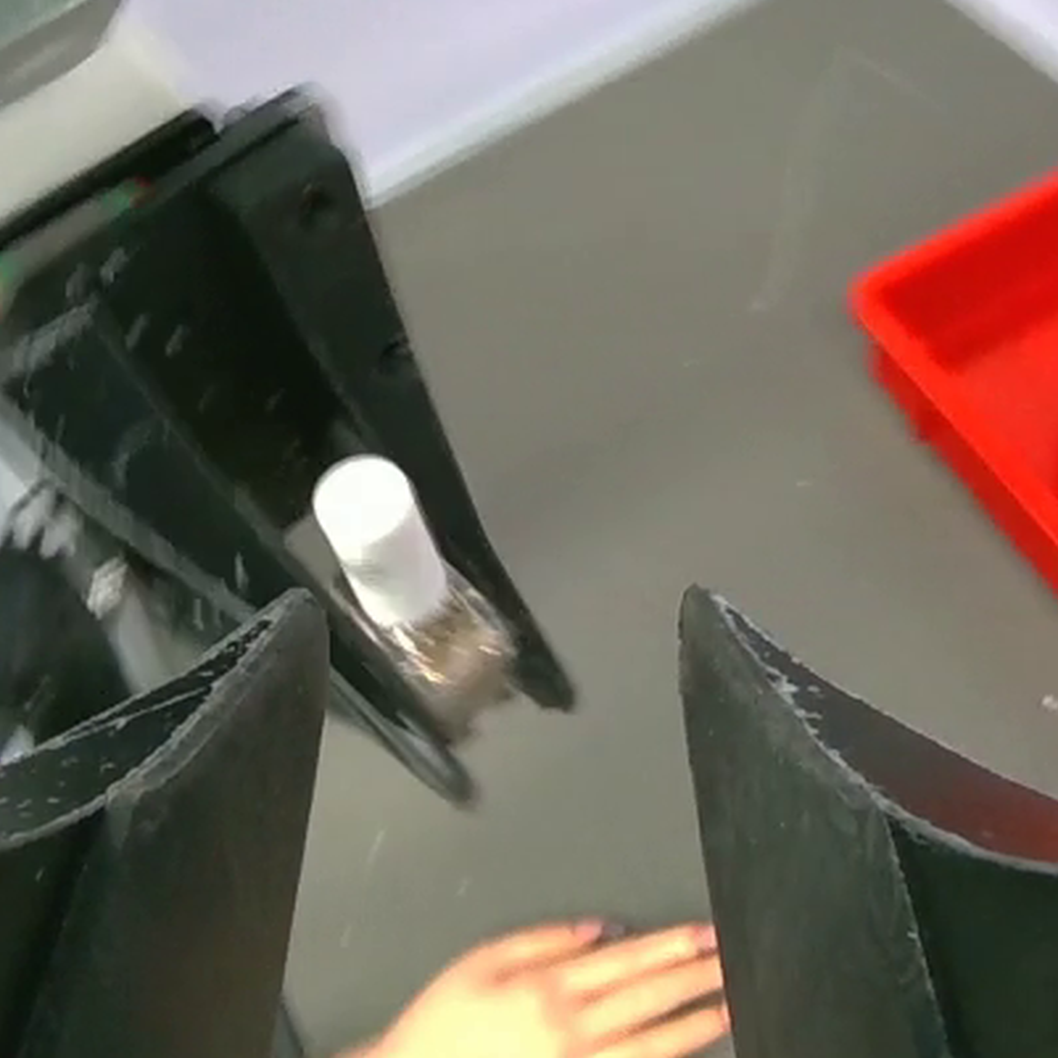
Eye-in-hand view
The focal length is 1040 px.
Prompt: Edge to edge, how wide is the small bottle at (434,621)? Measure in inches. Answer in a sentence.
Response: From the image, the width of the small bottle at (434,621) is estimated at 0.7 inches.

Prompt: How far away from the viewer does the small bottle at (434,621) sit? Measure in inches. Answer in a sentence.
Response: The camera is separated from the small bottle at (434,621) by 7.5 inches.

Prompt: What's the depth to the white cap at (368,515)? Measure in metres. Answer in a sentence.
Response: Looking through the camera, the white cap at (368,515) is about 0.166 metres away.

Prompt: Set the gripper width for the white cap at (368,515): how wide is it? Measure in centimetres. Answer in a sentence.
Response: The white cap at (368,515) measures 1.4 centimetres across.

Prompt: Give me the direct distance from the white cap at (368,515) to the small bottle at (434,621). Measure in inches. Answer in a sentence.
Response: The segment joining the white cap at (368,515) and the small bottle at (434,621) has a length of 1.3 inches.

